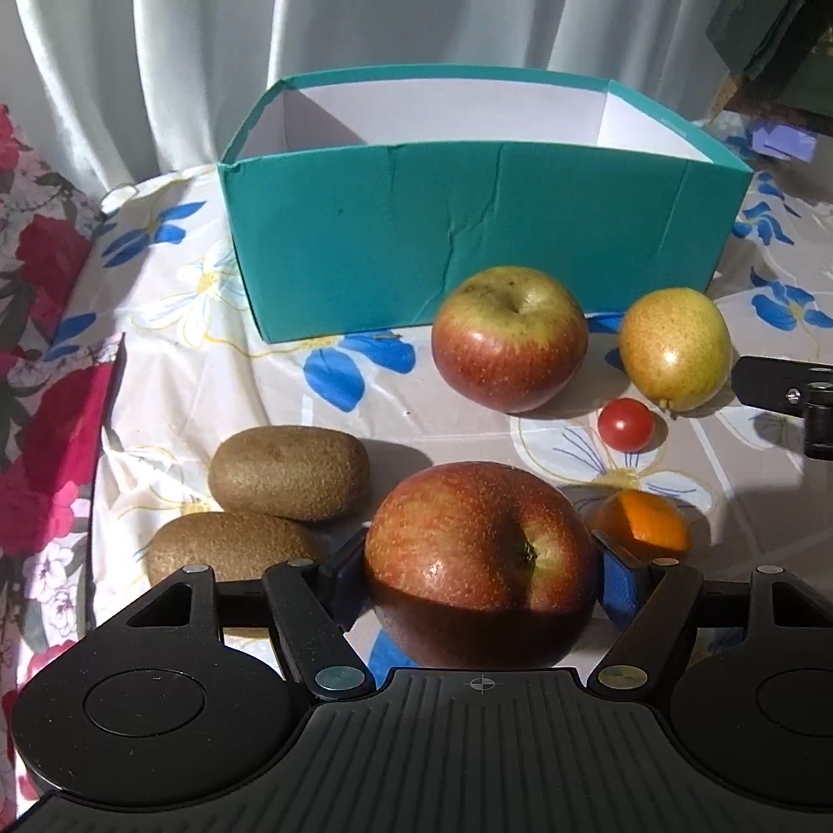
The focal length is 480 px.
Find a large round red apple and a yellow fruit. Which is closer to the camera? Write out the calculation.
Large round red apple: at (484, 568), depth ≈ 10.1 cm
Yellow fruit: at (673, 336), depth ≈ 21.2 cm
Depths: 10.1 < 21.2
Closer: large round red apple
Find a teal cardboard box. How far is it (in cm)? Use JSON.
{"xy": [374, 186], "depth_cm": 19.2}
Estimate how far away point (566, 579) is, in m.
0.106
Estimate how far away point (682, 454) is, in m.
0.230
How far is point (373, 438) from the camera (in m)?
0.220
